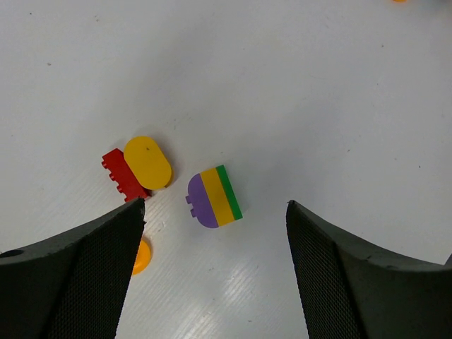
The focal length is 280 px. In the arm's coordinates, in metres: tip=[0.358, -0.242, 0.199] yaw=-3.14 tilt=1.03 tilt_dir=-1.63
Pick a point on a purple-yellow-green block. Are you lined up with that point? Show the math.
Purple-yellow-green block: pixel (210, 197)
Going straight down, the gripper lands at: (206, 208)
Offset right in the picture ≈ 0.005 m
Offset up in the picture ≈ 0.012 m
Picture right, in the arm's axes = (cos(yaw), sin(yaw)) = (cos(-3.14), sin(-3.14)) = (-1.000, -0.002)
Picture up, in the arm's axes = (-sin(yaw), cos(yaw)) = (0.002, -1.000)
Move = offset right · picture right + offset up · picture up = 0.005 · (-1.000, -0.002) + 0.012 · (0.002, -1.000) = (-0.005, -0.012) m
New position = tip + move = (0.358, -0.242) + (-0.005, -0.012) = (0.353, -0.254) m
Distance to move = √((-0.005)² + (-0.012)²) = 0.013 m
Lined up (within 0.02 m)? 0.013 < 0.02, so yes
